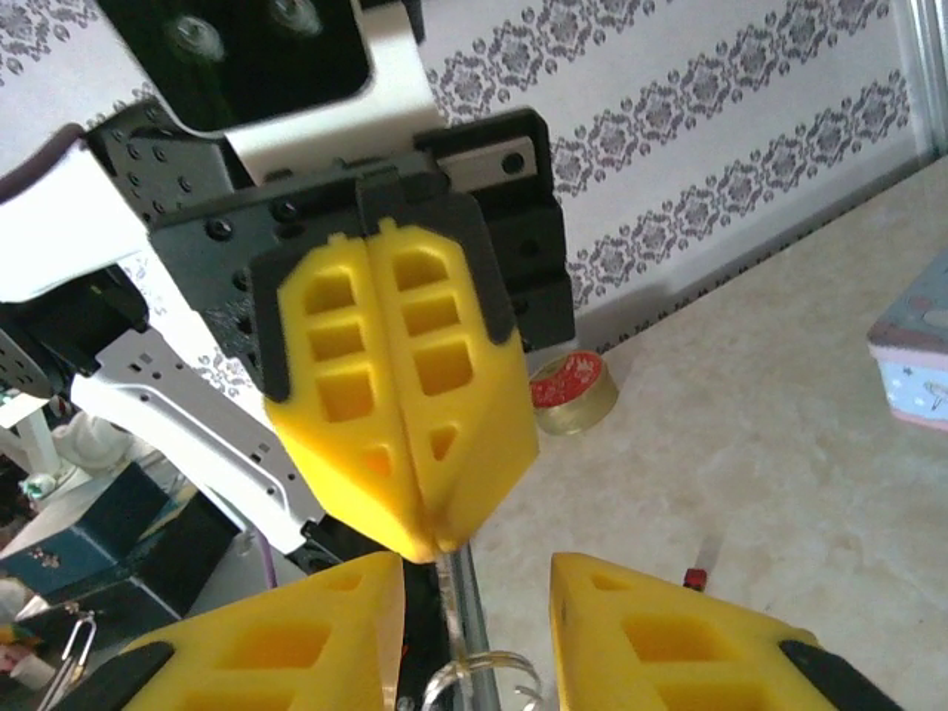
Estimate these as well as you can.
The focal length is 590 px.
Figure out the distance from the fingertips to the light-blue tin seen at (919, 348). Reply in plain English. 41.2 cm.
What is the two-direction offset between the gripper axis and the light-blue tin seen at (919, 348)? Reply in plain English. Go 29.4 cm to the right and 8.5 cm down.
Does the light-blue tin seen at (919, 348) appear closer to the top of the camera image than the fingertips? Yes.
